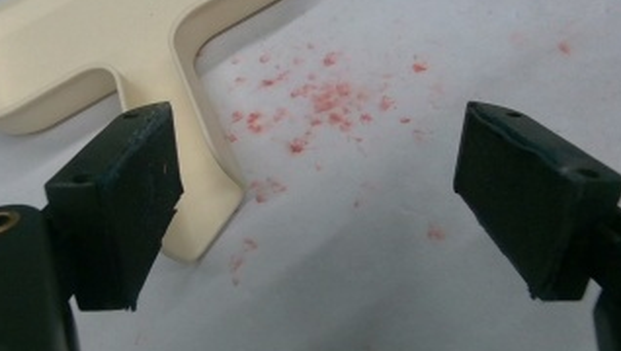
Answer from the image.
measured depth of the dustpan seen at (69, 41) ... 19 cm
closest between the point at (227, 266) and the point at (6, 102) ... the point at (227, 266)
measured depth of the point at (498, 225) ... 9 cm
camera depth of the point at (436, 114) ... 14 cm
the point at (59, 108) farther than the point at (71, 234) by ... 9 cm
estimated depth of the point at (243, 295) ... 13 cm
point-to-point distance the dustpan seen at (69, 41)–the point at (59, 108) ... 5 cm
